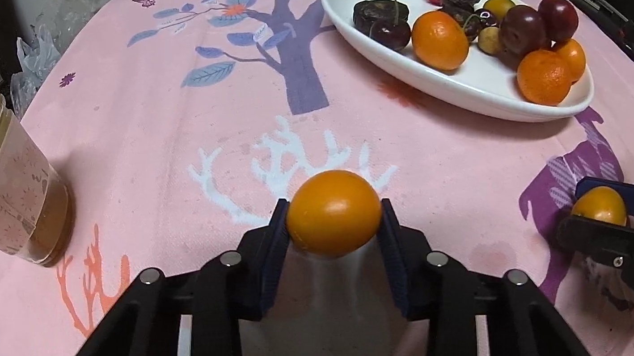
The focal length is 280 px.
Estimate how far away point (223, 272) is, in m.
0.069
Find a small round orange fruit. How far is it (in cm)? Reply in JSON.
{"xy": [335, 219], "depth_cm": 9.5}
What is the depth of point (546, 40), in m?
0.155
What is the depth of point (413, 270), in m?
0.074
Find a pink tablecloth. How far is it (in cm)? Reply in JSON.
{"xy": [158, 123], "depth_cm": 15.5}
